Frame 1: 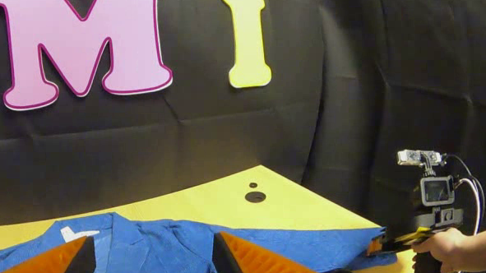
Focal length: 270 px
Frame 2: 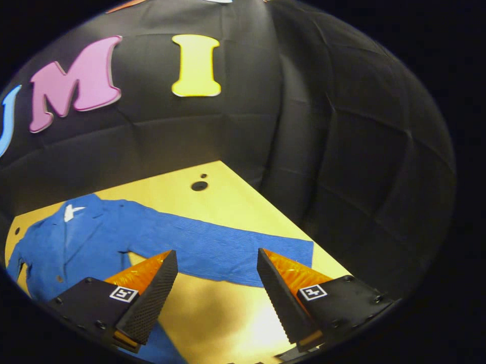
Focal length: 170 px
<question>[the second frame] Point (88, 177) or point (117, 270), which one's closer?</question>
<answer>point (117, 270)</answer>
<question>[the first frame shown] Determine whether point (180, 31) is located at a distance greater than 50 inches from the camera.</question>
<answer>no</answer>
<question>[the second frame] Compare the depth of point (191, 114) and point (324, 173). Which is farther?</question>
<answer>point (324, 173)</answer>
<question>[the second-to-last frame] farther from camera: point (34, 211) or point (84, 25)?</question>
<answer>point (34, 211)</answer>
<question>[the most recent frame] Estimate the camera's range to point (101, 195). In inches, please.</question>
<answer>around 15.6 inches</answer>
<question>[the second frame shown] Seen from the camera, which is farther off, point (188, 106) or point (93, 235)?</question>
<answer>point (188, 106)</answer>
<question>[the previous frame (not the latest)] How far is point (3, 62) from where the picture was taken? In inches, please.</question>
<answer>around 12.4 inches</answer>
